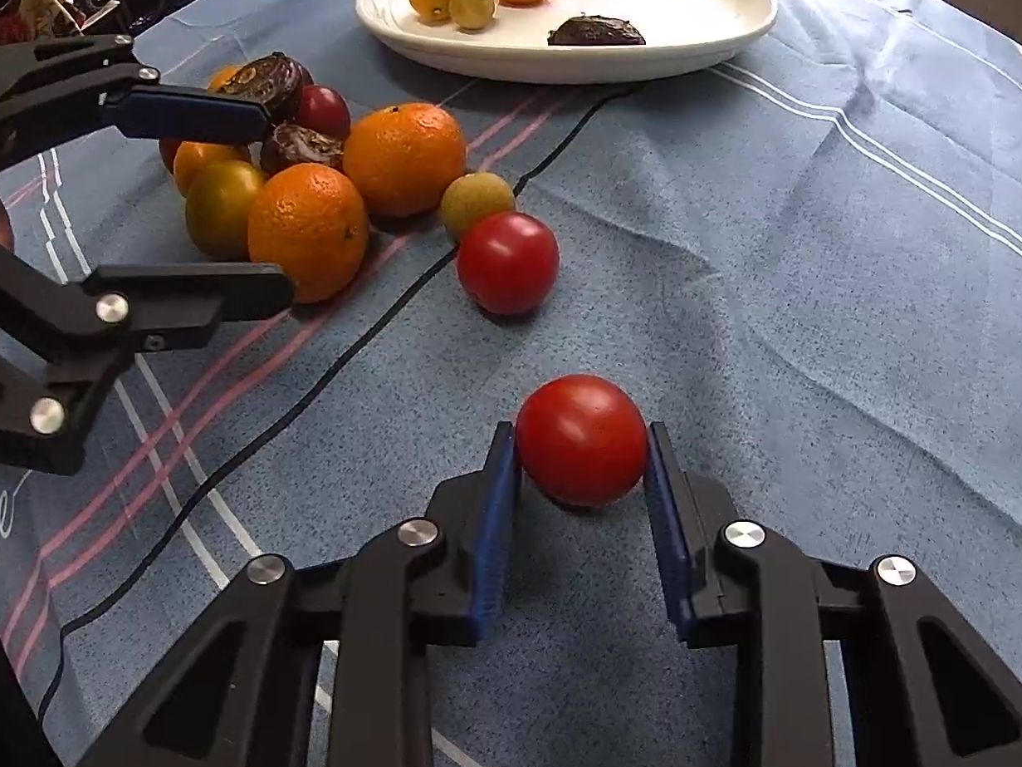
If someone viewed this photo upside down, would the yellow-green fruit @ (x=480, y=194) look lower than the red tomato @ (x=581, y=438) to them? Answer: yes
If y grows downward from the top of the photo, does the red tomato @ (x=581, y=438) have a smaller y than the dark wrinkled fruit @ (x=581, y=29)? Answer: no
